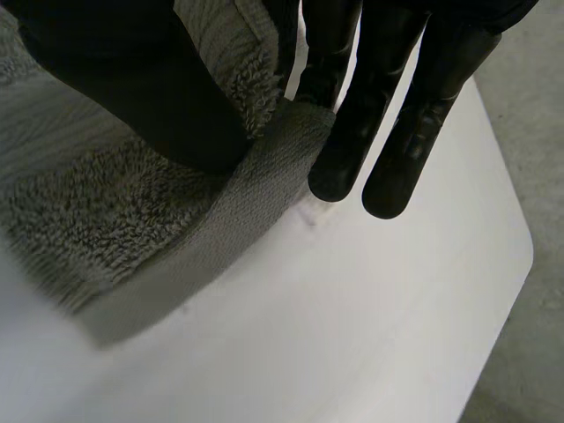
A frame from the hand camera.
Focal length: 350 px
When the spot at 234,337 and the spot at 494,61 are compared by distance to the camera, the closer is the spot at 234,337.
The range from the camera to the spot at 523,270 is 22.0 inches.
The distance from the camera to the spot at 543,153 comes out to 22.1 inches.
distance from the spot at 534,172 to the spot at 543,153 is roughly 1.3 inches
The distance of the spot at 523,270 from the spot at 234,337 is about 22.1 inches.
